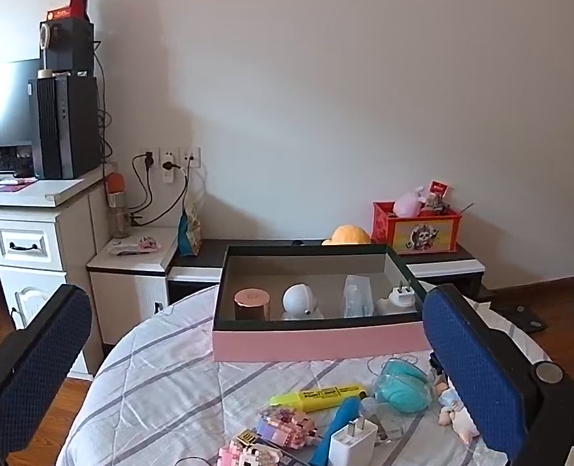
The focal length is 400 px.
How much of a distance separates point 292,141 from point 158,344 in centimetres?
123.4

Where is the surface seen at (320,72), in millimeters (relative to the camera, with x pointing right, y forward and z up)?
(140, 1507, 637)

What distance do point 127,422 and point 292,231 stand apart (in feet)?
4.53

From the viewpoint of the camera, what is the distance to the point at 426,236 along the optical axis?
5.000ft

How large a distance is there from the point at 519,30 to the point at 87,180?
2.00 metres

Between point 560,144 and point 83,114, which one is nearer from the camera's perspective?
point 83,114

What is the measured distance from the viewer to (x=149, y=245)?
1.40 m

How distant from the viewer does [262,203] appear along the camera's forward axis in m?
1.66

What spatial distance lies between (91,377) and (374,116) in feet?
4.98

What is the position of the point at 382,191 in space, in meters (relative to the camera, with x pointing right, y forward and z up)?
(0.411, 1.678, 0.171)

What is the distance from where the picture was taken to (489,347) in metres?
0.08

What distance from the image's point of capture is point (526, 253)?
185.3 centimetres

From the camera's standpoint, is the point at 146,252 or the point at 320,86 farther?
the point at 320,86

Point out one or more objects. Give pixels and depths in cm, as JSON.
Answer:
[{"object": "box", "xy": [319, 339], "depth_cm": 46.6}]

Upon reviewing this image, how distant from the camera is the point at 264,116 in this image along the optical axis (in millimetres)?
1546

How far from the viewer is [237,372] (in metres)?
0.45

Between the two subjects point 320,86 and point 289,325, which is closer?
point 289,325

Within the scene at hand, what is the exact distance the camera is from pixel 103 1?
1.34m
